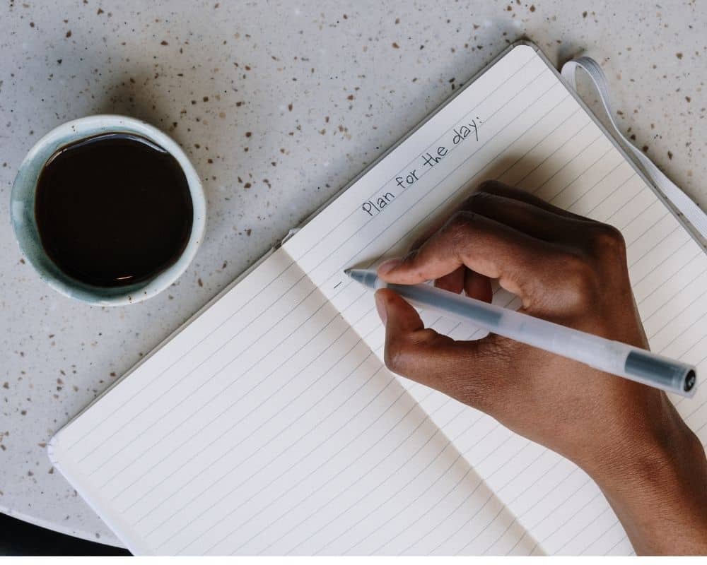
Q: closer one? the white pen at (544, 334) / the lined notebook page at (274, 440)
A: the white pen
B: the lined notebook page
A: A
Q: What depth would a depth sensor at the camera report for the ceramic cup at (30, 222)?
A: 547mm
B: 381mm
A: B
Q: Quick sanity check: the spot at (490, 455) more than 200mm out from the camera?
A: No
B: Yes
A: B
